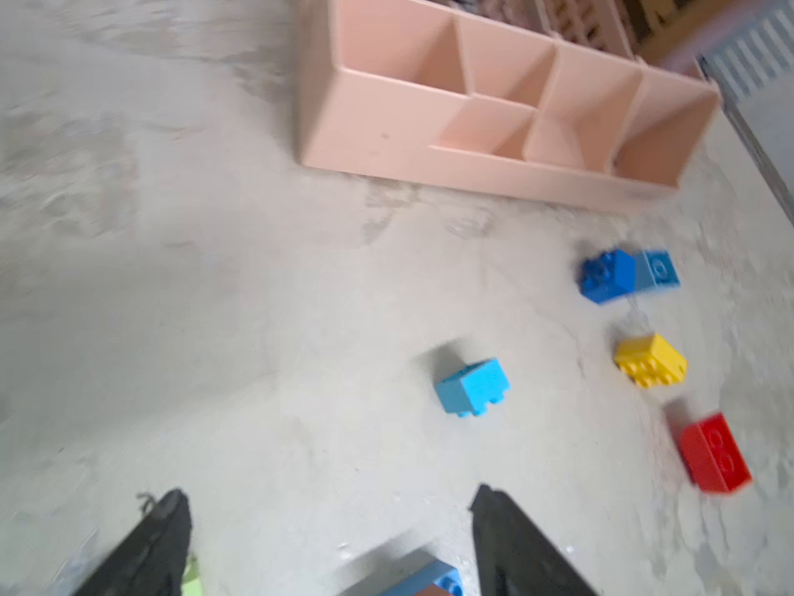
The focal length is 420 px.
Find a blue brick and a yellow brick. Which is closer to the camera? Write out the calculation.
Blue brick: at (475, 387), depth ≈ 24.8 cm
Yellow brick: at (650, 361), depth ≈ 30.7 cm
Comparison: 24.8 < 30.7
Closer to the camera: blue brick
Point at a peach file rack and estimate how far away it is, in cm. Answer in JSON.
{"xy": [450, 98], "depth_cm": 23.4}
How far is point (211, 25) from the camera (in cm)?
31.3
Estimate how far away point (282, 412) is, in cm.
23.7
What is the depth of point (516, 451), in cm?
27.5
